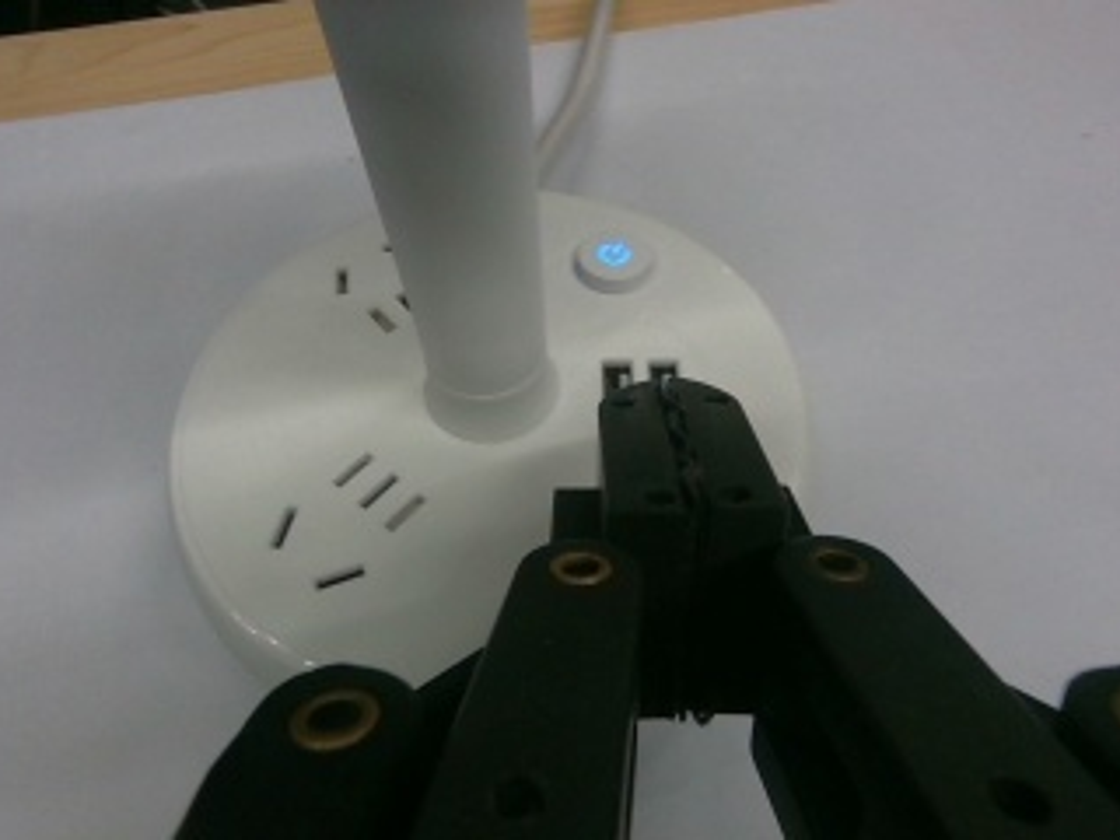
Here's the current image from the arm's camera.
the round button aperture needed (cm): 1.6
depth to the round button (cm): 15.7
